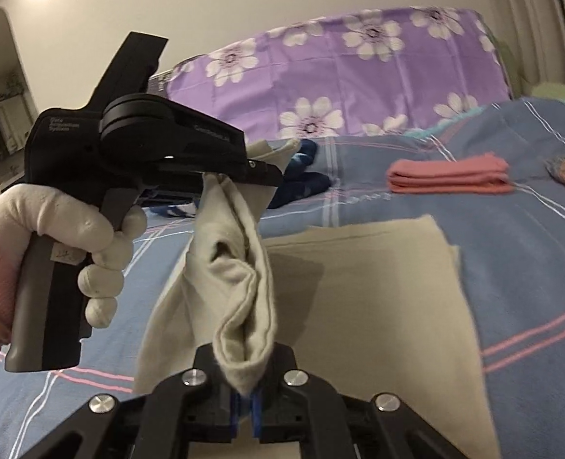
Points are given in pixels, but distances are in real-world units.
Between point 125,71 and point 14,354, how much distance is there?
16.1cm

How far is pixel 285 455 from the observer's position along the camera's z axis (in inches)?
5.91

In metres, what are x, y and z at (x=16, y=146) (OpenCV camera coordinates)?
(-3.605, -1.249, 2.739)

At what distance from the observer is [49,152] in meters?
0.098

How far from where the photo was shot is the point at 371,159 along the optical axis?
0.678 metres

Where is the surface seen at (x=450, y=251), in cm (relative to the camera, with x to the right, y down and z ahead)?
(16.6, 1.9, 25.8)

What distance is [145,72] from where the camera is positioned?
0.465 ft

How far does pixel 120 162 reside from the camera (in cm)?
12.8

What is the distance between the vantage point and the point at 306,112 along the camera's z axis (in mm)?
1038

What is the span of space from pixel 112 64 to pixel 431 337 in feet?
0.936

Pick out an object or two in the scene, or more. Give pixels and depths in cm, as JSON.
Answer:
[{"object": "cloth", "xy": [377, 305], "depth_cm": 24.6}]

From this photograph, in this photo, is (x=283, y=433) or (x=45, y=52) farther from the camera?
(x=45, y=52)

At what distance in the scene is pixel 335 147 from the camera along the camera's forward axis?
0.719 meters

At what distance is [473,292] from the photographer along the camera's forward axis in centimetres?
22.2

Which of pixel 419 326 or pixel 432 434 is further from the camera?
pixel 419 326

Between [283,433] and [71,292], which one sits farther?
[71,292]

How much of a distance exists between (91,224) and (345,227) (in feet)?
0.975

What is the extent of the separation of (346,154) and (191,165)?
59.3cm
